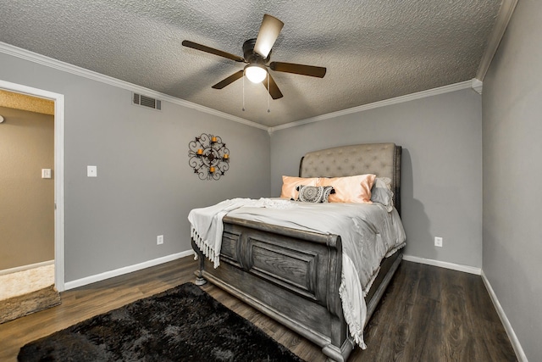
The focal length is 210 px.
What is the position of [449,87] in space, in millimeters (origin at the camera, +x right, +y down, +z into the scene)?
(2244, -1173, 2682)

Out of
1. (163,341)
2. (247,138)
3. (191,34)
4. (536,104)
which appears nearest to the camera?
(536,104)

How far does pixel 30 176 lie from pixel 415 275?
517cm

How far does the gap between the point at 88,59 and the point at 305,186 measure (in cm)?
277

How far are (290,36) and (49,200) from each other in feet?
12.9

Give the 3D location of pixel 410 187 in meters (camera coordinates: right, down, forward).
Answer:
(1.94, 0.09, 2.97)

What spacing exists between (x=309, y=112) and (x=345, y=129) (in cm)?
67

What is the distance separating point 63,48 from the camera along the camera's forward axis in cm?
198

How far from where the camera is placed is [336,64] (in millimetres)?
2260

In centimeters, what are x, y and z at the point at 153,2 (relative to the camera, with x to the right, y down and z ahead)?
(-82, -124, 149)

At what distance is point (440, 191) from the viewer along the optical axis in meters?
2.75

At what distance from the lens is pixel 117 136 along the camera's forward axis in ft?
8.51

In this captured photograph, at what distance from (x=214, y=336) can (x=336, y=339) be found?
838mm

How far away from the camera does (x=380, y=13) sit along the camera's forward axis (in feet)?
5.17

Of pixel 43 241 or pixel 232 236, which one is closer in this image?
pixel 232 236

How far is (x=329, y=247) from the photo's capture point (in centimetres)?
127

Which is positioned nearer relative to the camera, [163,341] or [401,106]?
[163,341]

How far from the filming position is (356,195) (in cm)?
253

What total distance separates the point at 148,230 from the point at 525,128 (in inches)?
144

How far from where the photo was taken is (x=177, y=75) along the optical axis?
248 centimetres

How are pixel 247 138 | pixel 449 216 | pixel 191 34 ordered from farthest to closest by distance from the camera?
1. pixel 247 138
2. pixel 449 216
3. pixel 191 34

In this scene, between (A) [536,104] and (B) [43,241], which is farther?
(B) [43,241]

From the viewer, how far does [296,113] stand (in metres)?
3.75
